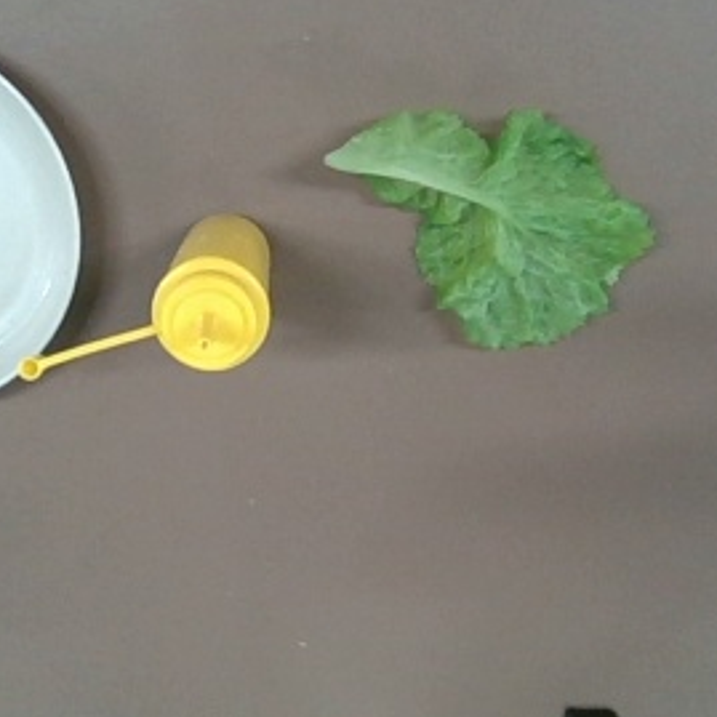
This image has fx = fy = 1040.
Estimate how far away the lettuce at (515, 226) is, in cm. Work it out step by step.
Actual size ≈ 14.0 cm
Opposite edges: (425, 112), (589, 319)
Size in pixels = √((589 − 425)² + (319 − 112)²) = 264 px
Depth = focal length × actual size / size in pixels = 1040 × 14.0 / 264 = 55.2 cm
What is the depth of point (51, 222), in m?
0.54
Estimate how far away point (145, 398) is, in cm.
57.6
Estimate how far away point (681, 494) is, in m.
0.59
